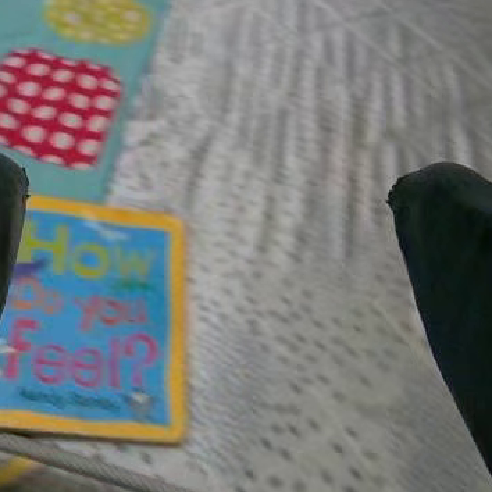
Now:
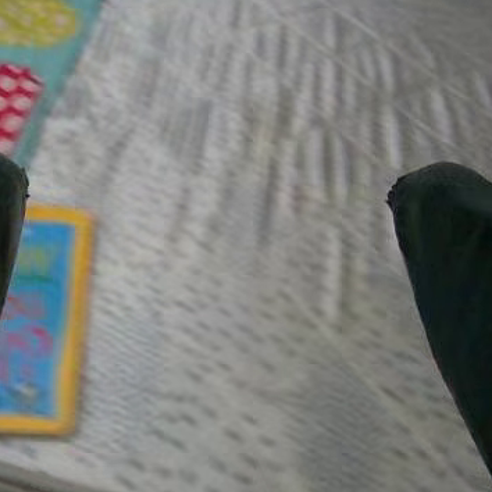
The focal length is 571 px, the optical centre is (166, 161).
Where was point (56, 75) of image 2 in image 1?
[133, 75]
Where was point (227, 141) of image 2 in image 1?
[305, 150]
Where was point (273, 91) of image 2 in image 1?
[344, 99]
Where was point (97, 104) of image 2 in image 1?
[177, 107]
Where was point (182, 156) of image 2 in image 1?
[263, 164]
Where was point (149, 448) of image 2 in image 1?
[259, 458]
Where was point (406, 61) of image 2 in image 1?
[469, 73]
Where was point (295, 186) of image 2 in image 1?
[374, 199]
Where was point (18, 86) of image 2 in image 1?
[99, 85]
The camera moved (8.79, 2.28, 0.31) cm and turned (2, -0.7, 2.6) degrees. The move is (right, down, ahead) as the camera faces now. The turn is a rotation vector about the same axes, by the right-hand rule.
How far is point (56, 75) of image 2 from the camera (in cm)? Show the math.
Match in image 1: (133, 75)
Lens distortion: small
With the camera's turn undone = (133, 75) rotated by (-2, 0.7, -2.6) degrees = (137, 97)
Disparity in x = 137 − 56 = 81 px
Pixels from centre = 137 − 166 = -29 px
Depth = (focal length × move right − pixels from centre × move ahead) ÷ disparity = (571 × 8.79 − (-29) × 0.31) ÷ 81 = (5019.09 − (-8.99)) ÷ 81 = 5028.08 ÷ 81 = 62.1 cm
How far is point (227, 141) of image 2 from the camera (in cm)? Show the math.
Match in image 1: (305, 150)
Lens distortion: small
With the camera's turn undone = (305, 150) rotated by (-2, 0.7, -2.6) degrees = (312, 163)
Disparity in x = 312 − 227 = 85 px
Pixels from centre = 312 − 166 = 146 px
Depth = (focal length × move right − pixels from centre × move ahead) ÷ disparity = (571 × 8.79 − 146 × 0.31) ÷ 85 = (5019.09 − 45.26) ÷ 85 = 4973.83 ÷ 85 = 58.5 cm
